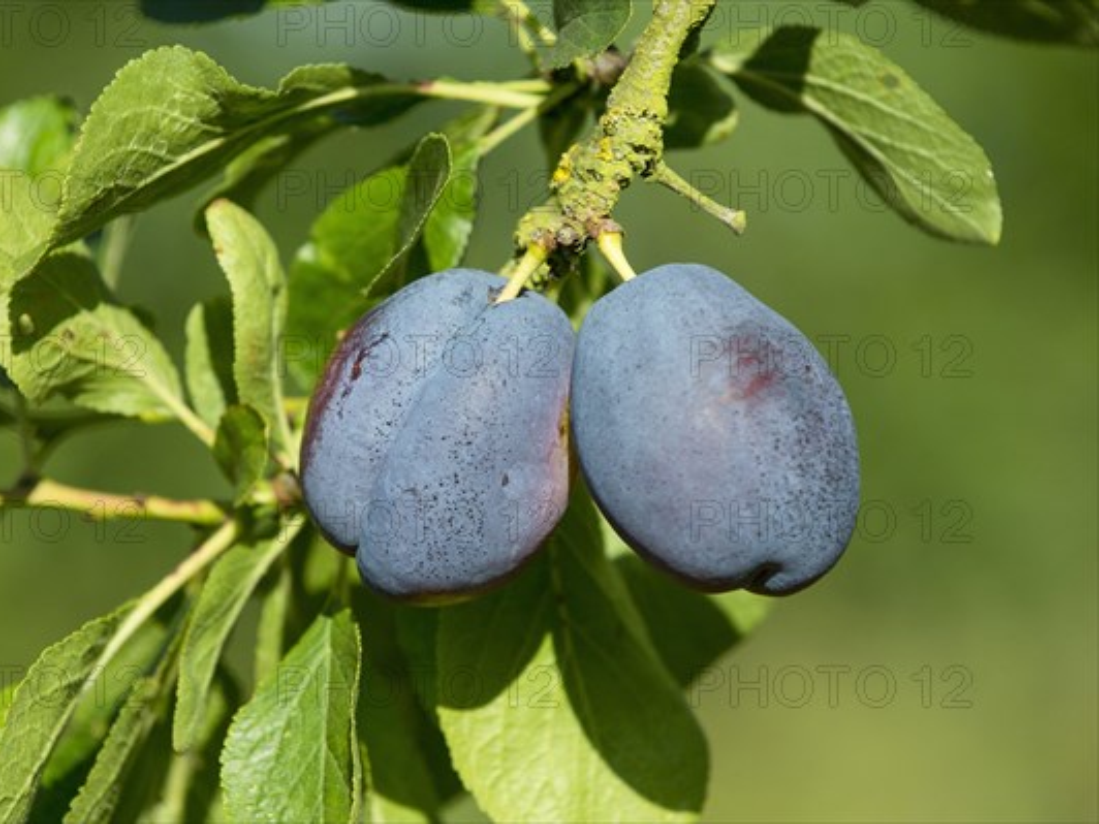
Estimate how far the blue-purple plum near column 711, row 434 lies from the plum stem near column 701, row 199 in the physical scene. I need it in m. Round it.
approximately 0.04 m
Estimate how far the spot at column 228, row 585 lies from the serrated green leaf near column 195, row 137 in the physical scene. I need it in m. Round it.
approximately 0.06 m
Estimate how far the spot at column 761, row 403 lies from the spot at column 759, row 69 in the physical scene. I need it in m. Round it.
approximately 0.09 m
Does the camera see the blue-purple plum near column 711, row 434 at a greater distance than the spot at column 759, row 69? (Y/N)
N
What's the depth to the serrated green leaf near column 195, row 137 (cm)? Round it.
approximately 31 cm
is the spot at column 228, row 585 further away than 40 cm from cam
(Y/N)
N
